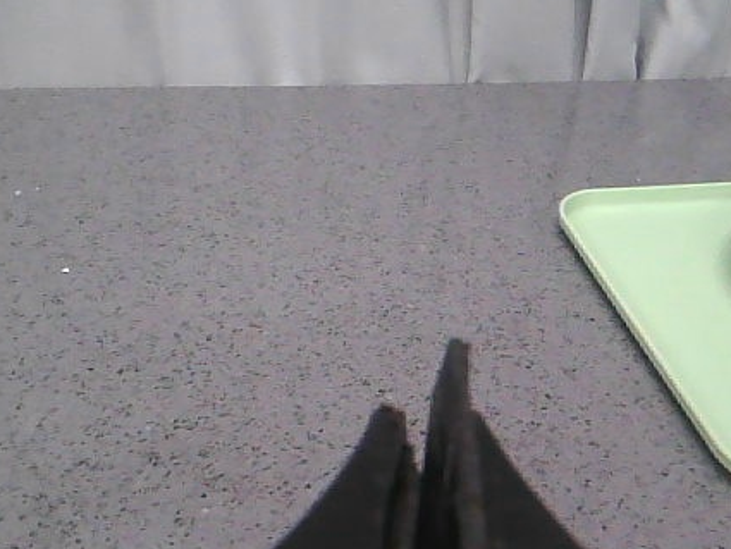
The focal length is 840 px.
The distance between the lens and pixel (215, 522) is 33.2 centimetres.
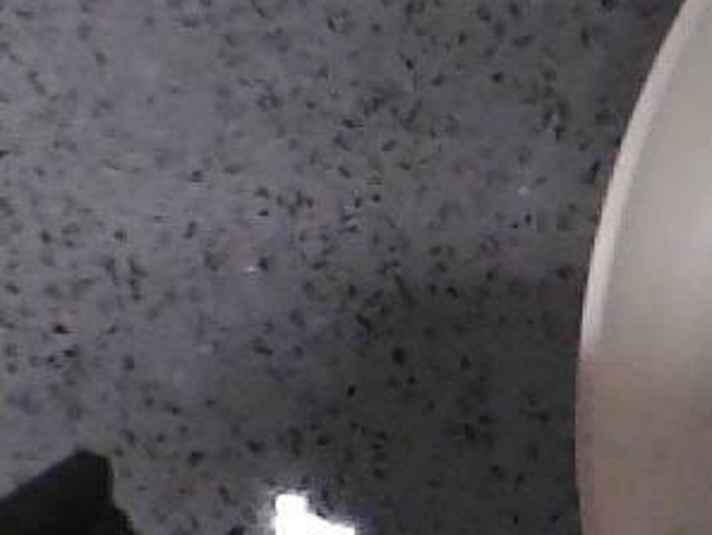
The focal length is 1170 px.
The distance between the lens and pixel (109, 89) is 19.9 centimetres.
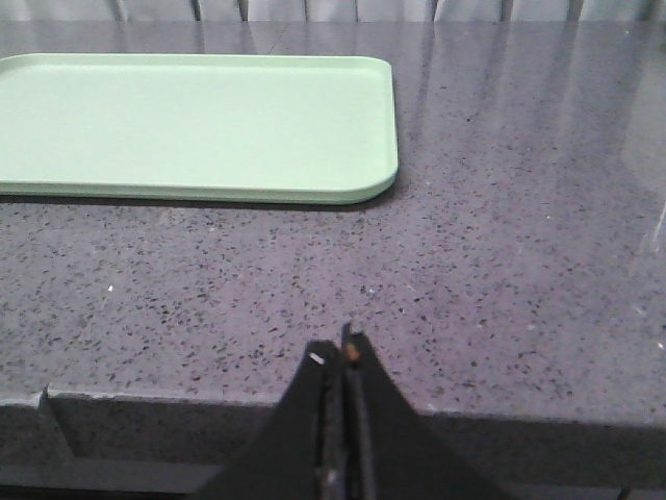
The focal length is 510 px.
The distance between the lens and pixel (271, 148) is 34.4 centimetres.
